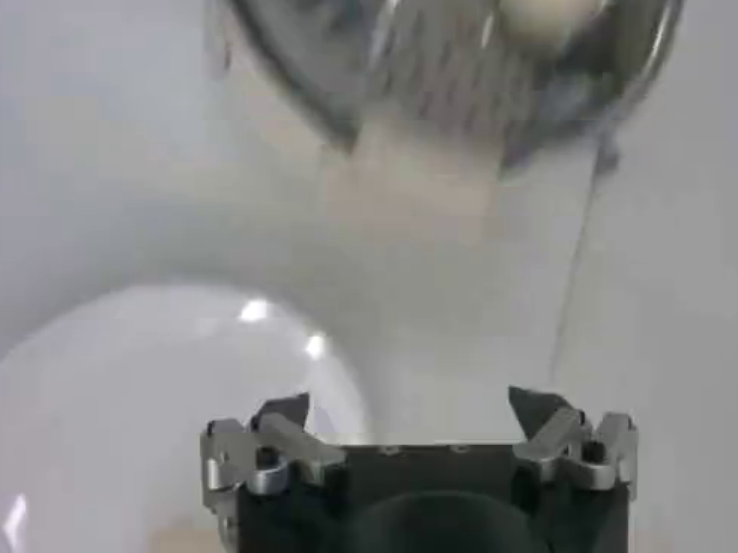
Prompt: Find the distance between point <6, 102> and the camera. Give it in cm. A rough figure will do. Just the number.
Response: 36

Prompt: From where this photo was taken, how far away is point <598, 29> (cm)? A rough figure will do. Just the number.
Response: 34

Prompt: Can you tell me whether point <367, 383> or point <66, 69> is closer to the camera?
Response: point <66, 69>

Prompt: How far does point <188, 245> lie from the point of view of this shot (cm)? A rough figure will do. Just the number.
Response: 40

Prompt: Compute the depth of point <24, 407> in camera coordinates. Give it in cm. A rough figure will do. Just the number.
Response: 35

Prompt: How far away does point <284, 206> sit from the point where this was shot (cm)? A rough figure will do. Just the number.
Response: 43

